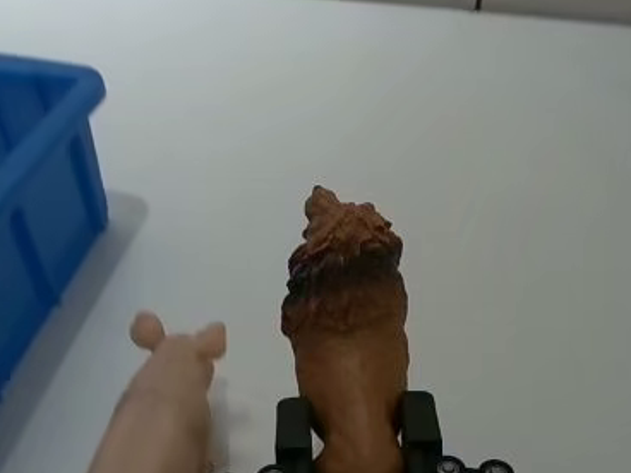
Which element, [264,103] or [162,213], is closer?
[162,213]

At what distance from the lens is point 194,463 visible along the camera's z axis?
0.184 metres

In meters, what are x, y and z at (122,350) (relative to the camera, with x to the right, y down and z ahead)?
(-0.075, 0.044, 0.264)

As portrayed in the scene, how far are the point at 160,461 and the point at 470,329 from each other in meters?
0.145

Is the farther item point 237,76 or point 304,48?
point 304,48

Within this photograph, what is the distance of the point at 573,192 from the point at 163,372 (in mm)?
238

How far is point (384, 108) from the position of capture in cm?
40.0

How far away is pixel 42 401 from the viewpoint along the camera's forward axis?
0.245m

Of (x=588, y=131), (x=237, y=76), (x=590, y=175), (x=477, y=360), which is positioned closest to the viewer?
(x=477, y=360)

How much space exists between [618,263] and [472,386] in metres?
0.106

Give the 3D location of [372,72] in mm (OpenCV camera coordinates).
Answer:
(37, -104, 431)

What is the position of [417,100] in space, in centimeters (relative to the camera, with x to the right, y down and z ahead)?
(6.2, -8.2, 40.8)

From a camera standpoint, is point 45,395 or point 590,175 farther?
point 590,175

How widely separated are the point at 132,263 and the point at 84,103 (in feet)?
0.240

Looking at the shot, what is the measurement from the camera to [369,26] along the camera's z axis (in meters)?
0.476

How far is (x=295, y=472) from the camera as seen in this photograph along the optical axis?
0.494ft

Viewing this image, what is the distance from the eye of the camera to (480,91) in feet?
1.364

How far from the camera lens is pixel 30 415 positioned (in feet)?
0.790

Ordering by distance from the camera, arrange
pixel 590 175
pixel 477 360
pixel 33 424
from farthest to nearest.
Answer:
pixel 590 175
pixel 477 360
pixel 33 424

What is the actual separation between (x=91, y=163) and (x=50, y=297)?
0.059 metres

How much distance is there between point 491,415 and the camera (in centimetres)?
24.3

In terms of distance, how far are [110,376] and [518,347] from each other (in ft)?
0.522

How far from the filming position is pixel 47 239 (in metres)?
0.262
